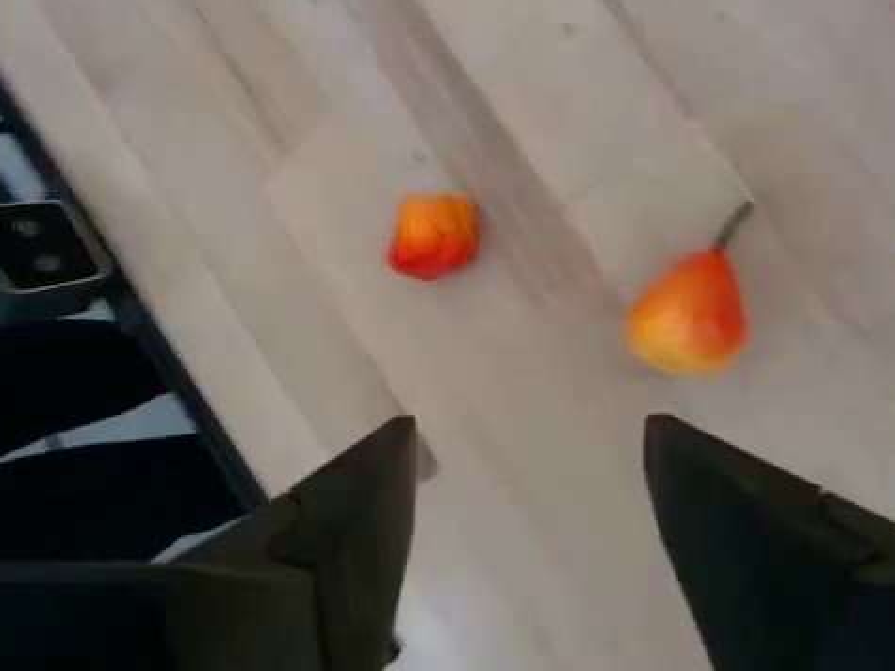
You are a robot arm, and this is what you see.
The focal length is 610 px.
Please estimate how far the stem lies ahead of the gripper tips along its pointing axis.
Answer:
Roughly 3.2 inches
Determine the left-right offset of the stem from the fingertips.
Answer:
Right: 2.7 inches
